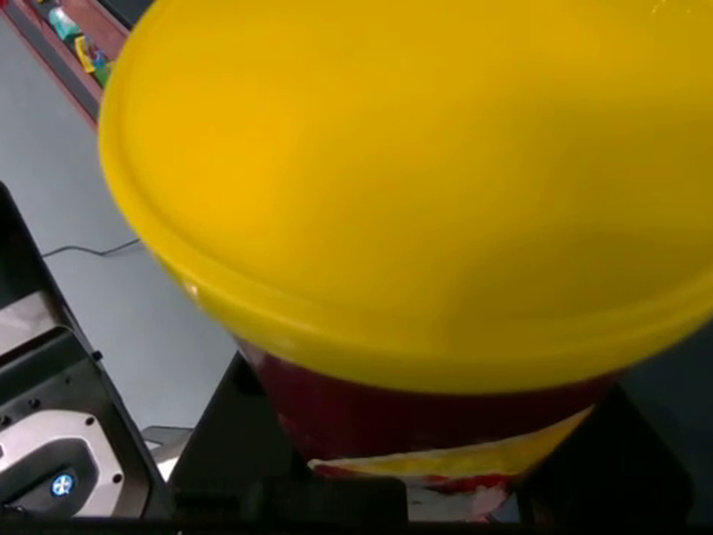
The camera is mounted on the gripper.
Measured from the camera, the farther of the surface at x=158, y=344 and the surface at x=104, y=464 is the surface at x=158, y=344.
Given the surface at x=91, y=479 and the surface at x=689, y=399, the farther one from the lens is the surface at x=91, y=479.
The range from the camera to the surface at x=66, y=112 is 171.1 cm.
